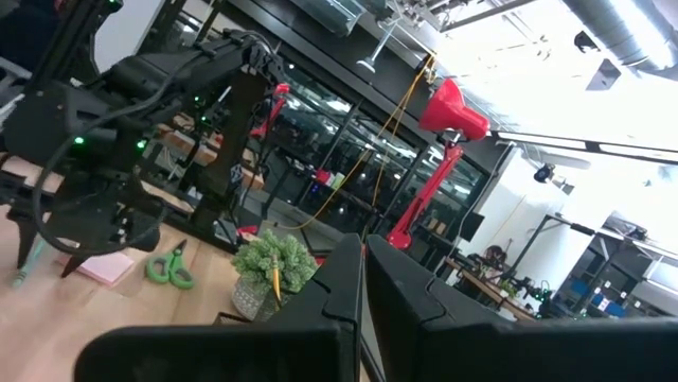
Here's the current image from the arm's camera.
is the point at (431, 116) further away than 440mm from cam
yep
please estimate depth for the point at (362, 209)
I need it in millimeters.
approximately 4668mm
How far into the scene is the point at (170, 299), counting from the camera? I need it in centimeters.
approximately 50cm
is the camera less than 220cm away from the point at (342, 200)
nope
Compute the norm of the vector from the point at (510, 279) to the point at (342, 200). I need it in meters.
approximately 2.17m
